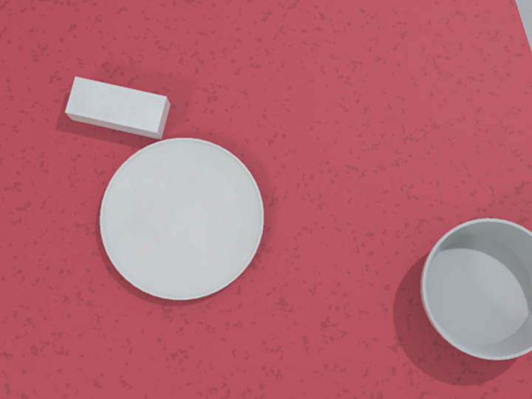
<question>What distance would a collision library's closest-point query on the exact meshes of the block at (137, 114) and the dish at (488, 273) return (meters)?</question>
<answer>0.29 m</answer>
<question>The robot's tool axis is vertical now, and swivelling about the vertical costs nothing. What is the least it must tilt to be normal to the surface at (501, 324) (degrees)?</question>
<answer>0 deg</answer>
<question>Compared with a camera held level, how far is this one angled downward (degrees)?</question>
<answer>80 deg</answer>
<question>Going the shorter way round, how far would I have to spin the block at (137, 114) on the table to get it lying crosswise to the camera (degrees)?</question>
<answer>13 deg</answer>
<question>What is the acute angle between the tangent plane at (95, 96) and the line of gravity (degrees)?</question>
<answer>90 deg</answer>
